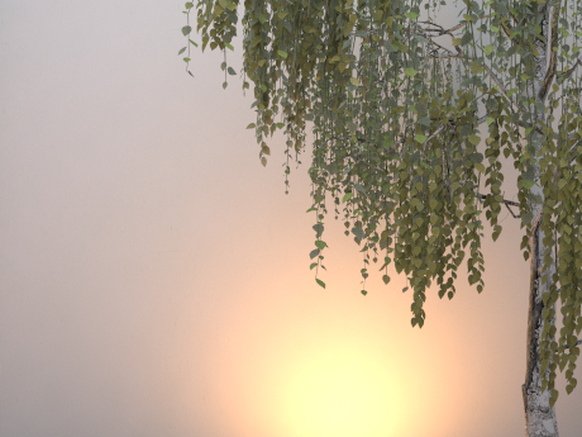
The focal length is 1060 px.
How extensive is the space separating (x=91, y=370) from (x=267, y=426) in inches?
30.1

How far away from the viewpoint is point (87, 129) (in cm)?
451

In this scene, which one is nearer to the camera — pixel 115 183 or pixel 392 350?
pixel 392 350

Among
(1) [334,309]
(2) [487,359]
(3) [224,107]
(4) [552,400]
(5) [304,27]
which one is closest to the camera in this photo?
(4) [552,400]

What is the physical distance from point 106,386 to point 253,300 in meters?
0.68

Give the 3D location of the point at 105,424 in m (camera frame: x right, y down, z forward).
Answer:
(-0.67, 0.79, 4.34)

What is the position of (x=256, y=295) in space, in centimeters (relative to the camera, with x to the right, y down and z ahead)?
(-11, 29, 415)

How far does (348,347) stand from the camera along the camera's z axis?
3.98m

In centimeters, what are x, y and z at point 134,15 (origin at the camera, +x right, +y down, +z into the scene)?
(-62, -81, 448)

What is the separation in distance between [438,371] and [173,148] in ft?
4.55

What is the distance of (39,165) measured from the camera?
458 cm

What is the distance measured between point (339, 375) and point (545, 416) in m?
1.04

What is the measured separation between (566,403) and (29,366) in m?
2.13

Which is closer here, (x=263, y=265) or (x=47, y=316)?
(x=263, y=265)

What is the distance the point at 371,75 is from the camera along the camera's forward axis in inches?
128

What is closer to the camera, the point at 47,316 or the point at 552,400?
the point at 552,400

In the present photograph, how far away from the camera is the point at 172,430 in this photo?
4230mm

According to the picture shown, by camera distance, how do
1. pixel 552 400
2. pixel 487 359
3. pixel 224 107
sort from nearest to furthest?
pixel 552 400 → pixel 487 359 → pixel 224 107

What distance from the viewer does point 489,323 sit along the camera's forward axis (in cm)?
378

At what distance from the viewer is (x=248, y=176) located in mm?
4213

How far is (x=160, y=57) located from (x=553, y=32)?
1.86 meters

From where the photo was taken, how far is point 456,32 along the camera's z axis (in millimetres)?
3933

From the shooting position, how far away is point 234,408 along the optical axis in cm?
414
